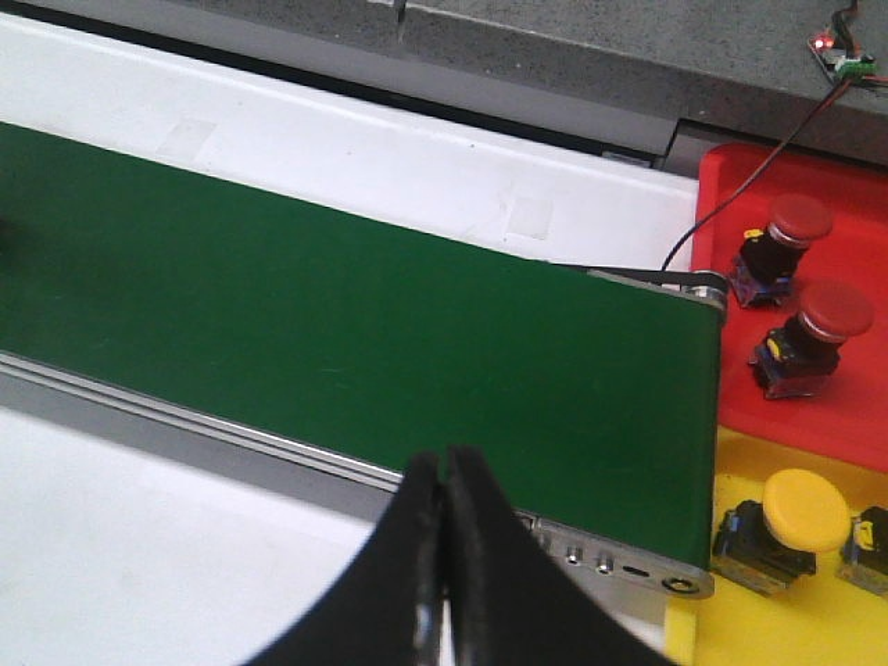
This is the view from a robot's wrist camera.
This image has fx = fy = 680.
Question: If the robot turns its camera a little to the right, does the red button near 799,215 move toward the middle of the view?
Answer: Yes

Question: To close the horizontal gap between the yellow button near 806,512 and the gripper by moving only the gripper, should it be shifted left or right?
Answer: Right

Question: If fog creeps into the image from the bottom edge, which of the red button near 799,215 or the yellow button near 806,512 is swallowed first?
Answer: The yellow button

